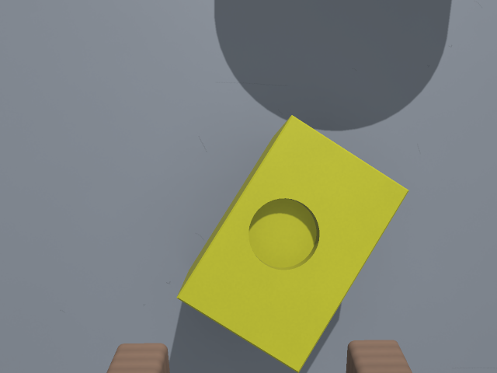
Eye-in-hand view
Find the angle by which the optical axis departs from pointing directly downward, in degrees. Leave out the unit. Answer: 4
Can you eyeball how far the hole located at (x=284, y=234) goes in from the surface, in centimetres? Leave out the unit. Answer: 0.4
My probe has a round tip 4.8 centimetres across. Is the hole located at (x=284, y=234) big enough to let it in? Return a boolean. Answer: false
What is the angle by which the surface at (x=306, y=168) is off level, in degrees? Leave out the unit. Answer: 0
